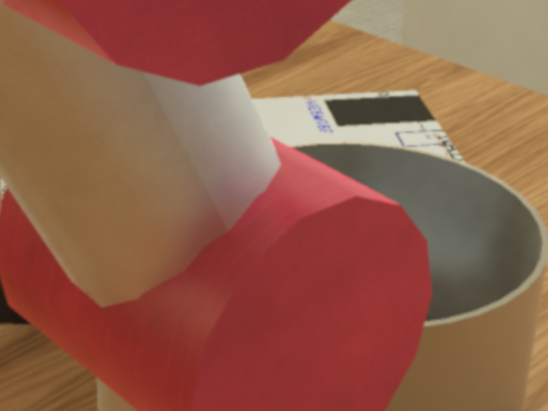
is point (332, 164) nearer to camera compared to point (62, 118)
Return a boolean. False
is point (411, 53) nearer to camera compared to point (371, 184)
Return a boolean. False
is point (284, 33) nearer to camera compared to point (167, 356)
Return a boolean. True
Depth estimate for point (439, 173), please. (in centimeters) Point (439, 173) sits about 69.6 centimetres away.
